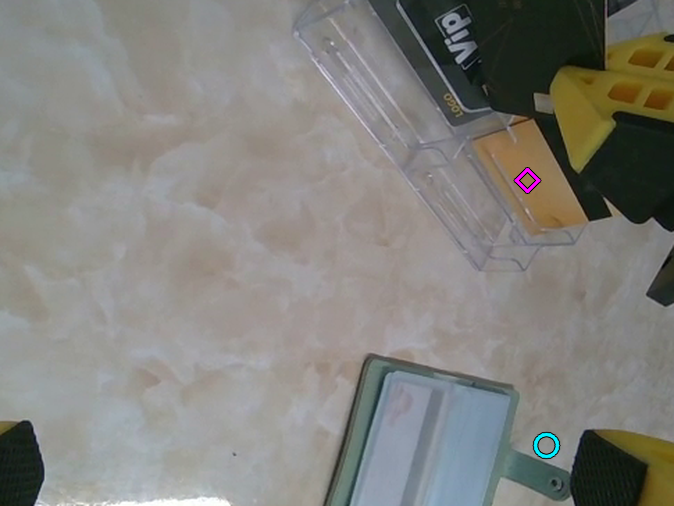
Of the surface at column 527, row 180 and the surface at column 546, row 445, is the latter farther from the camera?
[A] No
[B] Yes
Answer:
[B] Yes
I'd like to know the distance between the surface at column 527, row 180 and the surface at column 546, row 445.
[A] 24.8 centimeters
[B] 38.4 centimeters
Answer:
[A] 24.8 centimeters
